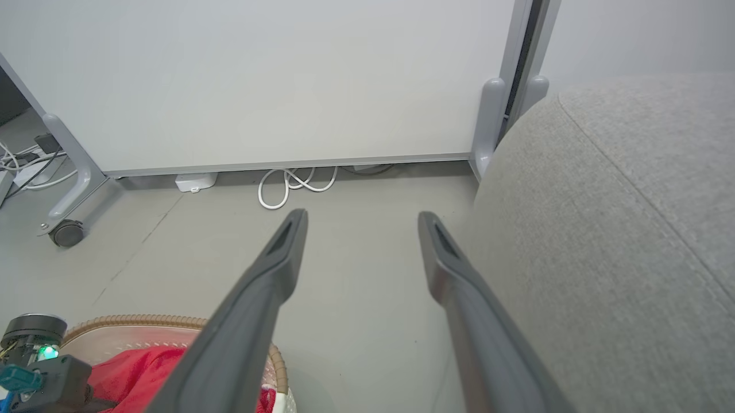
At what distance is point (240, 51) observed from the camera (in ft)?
1.63

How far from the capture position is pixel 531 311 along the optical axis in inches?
7.86

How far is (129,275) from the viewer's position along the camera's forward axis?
1.811ft

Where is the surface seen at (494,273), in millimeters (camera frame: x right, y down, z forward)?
(128, 68, 275)

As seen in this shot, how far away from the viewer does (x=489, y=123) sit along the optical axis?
1.878 ft

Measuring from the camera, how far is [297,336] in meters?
0.44

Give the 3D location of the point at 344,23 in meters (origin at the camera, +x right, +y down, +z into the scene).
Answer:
(-0.035, -0.302, 0.462)

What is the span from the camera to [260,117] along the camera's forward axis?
0.58m

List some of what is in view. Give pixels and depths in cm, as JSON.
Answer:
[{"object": "white panel", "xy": [258, 86], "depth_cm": 54.0}, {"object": "caster", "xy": [66, 233], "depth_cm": 60.7}]

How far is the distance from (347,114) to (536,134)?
399 mm

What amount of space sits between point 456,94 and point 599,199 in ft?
1.41

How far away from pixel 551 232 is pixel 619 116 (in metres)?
0.10

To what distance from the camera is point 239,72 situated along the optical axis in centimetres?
52.2

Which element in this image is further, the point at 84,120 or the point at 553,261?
the point at 84,120

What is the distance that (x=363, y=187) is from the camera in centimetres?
69.4

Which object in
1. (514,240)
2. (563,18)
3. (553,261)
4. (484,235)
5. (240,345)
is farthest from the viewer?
(563,18)

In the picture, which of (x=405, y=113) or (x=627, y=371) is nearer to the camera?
(x=627, y=371)

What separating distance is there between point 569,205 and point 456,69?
0.41 m
